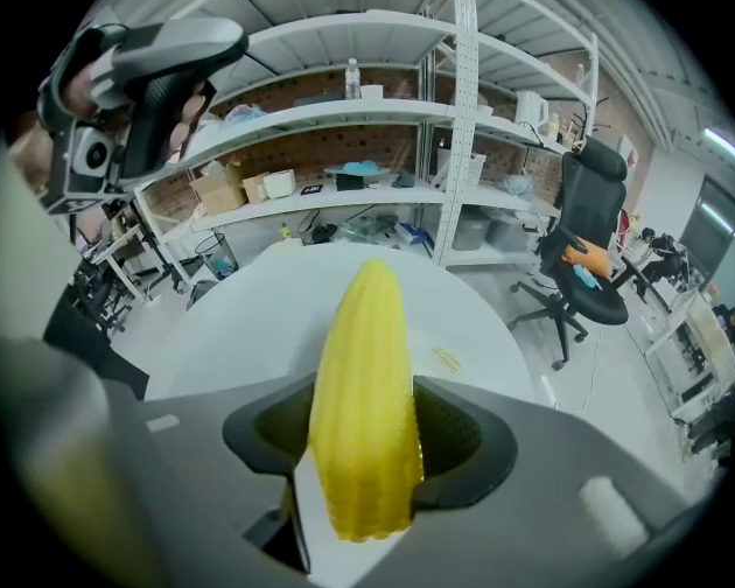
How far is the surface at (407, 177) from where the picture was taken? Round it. It's about 83 cm away.
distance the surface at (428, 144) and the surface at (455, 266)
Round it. ~94 cm
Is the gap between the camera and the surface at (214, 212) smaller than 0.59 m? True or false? False.
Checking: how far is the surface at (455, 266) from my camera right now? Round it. I'd say 128 cm.
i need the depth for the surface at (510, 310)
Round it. Roughly 96 cm from the viewpoint.
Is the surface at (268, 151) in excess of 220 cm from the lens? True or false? False.
